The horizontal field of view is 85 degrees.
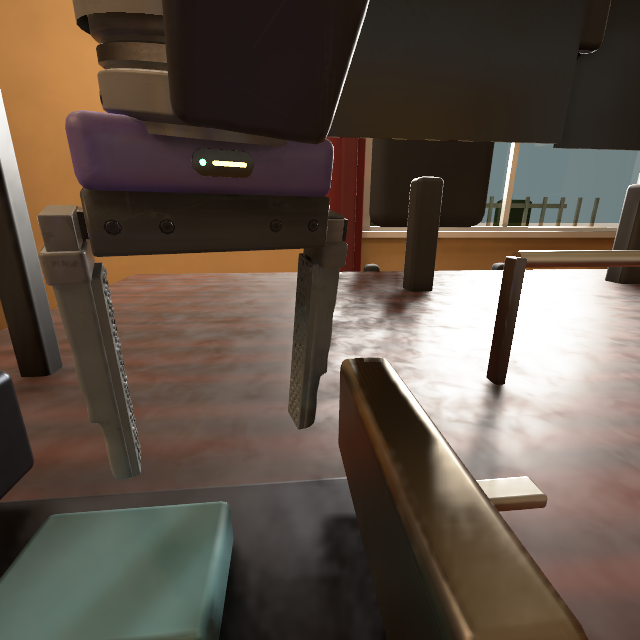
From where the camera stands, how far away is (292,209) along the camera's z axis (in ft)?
0.420

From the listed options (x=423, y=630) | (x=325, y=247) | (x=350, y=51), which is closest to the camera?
(x=350, y=51)

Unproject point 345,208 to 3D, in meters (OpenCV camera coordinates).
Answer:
(0.159, -0.694, 2.172)

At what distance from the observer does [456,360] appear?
36.2 cm

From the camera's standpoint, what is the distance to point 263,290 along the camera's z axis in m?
0.684

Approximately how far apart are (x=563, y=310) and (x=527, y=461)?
17.35 inches

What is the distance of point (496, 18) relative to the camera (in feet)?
1.862

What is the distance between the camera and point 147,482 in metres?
0.195

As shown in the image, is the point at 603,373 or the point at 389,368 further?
the point at 603,373

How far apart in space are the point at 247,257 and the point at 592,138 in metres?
2.044

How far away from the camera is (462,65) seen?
0.582 metres

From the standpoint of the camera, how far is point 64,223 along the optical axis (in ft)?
0.357

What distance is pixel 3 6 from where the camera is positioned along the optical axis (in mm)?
1910

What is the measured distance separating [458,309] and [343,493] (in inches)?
17.44

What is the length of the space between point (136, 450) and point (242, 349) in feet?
0.750

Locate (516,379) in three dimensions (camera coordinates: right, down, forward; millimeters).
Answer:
(181, 55, 321)

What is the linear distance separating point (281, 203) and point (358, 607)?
0.150 m

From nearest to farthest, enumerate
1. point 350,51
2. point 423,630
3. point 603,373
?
1. point 350,51
2. point 423,630
3. point 603,373

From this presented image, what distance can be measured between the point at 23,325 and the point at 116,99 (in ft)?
0.983

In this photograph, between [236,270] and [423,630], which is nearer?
[423,630]

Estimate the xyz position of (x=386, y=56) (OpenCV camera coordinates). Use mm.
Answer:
(108, -428, 567)

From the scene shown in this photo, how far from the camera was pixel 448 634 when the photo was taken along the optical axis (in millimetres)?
63

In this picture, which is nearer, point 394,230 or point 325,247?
point 325,247
